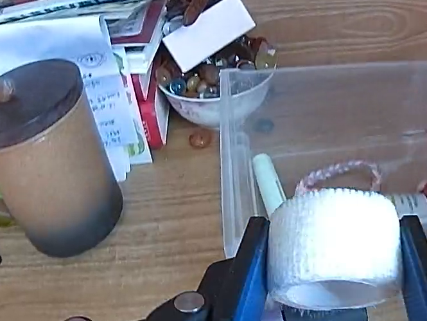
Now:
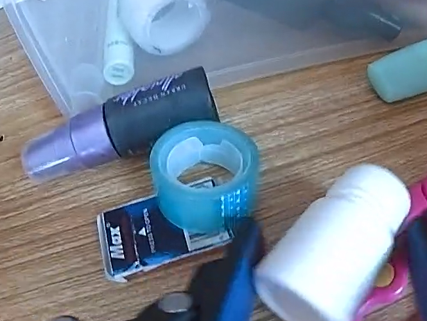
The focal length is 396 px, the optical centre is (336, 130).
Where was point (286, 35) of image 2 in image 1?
hidden
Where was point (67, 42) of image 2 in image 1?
hidden
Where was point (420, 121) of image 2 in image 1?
out of view
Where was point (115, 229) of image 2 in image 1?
out of view
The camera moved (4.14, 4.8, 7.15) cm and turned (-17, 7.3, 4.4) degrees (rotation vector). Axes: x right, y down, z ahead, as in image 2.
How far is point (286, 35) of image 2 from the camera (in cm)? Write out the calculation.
Match in image 1: hidden, so can't triangulate
Depth by eye ≈ 16.3 cm
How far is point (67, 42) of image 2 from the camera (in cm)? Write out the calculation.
Match in image 1: hidden, so can't triangulate
Depth by eye ≈ 11.4 cm
